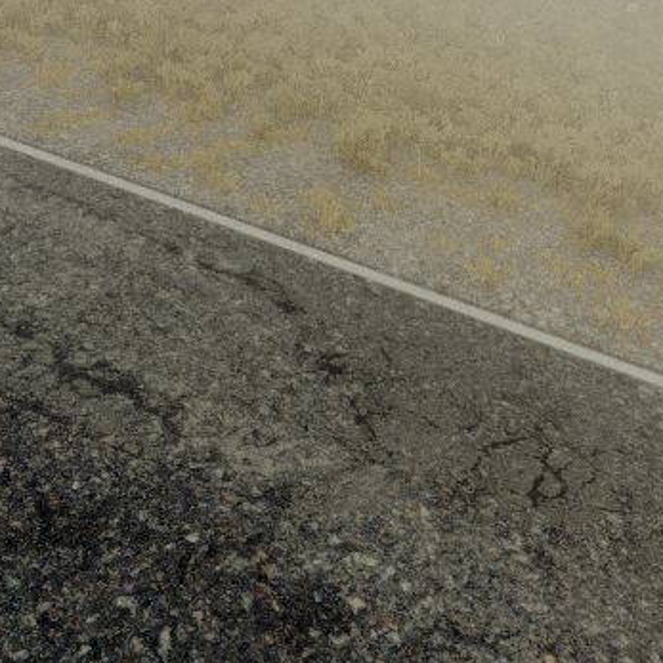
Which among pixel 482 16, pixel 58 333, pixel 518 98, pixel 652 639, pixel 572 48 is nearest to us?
pixel 652 639

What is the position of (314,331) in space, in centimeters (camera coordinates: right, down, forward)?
(-12, -4, 604)

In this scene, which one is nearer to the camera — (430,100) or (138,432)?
(138,432)

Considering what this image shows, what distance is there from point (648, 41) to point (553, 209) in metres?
7.71

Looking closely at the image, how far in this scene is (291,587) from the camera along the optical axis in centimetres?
441

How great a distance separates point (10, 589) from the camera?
14.5ft

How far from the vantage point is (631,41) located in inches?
475

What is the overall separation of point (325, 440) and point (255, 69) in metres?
7.19

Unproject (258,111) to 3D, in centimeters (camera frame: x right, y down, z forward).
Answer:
(-111, -351, 950)

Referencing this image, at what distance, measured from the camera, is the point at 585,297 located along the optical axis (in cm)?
685

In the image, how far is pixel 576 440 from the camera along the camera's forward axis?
526cm

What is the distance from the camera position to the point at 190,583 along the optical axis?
14.5 feet

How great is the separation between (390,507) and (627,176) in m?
5.95

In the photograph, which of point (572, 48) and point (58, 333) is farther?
point (572, 48)

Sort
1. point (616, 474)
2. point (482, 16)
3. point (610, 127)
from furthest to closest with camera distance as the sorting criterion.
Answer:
1. point (482, 16)
2. point (610, 127)
3. point (616, 474)

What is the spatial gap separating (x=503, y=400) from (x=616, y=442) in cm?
103

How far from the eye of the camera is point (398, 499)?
15.9 feet

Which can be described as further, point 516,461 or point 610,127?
point 610,127

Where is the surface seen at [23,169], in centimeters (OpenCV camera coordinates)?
(-364, -202, 775)

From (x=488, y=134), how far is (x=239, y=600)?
22.0 feet

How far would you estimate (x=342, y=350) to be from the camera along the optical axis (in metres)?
5.88

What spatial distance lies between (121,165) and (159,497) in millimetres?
4986

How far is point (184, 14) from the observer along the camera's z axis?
11685 millimetres
